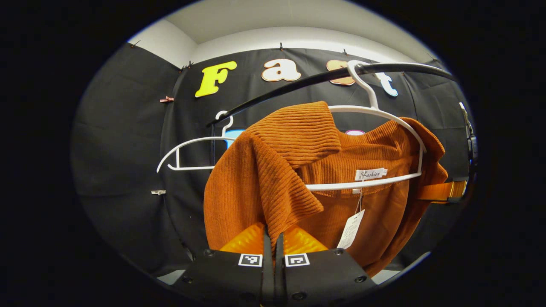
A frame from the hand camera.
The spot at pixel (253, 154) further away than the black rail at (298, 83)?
No
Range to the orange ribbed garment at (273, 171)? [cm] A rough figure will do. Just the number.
10
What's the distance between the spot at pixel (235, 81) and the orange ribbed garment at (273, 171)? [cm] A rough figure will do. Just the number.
88
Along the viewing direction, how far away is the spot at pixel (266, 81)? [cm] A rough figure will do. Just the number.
73
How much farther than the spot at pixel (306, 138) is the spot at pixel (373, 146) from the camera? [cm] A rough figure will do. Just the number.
5
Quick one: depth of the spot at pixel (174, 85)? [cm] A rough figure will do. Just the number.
77
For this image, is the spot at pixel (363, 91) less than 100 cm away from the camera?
Yes
